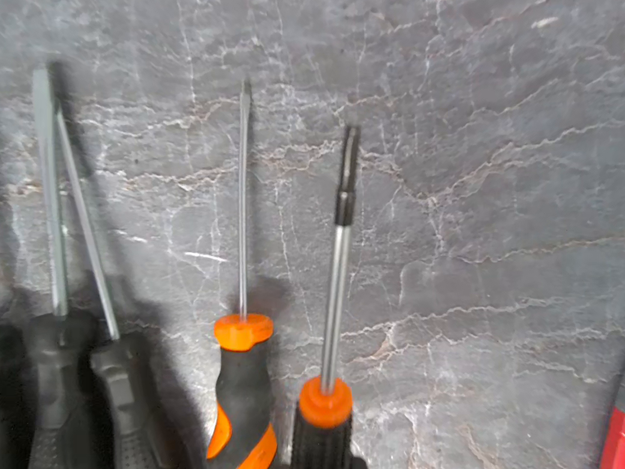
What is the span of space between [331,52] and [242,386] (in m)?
0.11

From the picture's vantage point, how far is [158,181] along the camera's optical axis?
141 millimetres

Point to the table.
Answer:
[557,166]

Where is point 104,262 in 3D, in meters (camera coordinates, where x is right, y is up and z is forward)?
(-0.074, -0.010, 0.144)

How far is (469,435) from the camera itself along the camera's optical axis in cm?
14.8

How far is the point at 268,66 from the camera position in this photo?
5.42 inches

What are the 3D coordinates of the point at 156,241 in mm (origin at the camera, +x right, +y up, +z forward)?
(-55, -3, 143)

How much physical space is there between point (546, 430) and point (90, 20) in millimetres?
210

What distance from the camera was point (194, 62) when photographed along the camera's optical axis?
13.8 cm

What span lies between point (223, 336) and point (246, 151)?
58 millimetres

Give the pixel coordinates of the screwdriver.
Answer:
(326, 409)

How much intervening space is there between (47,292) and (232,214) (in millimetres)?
73

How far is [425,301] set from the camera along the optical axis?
0.14 meters

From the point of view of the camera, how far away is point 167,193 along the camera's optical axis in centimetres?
14.1

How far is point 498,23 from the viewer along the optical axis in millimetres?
136

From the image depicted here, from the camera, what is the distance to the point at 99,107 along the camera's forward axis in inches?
5.48
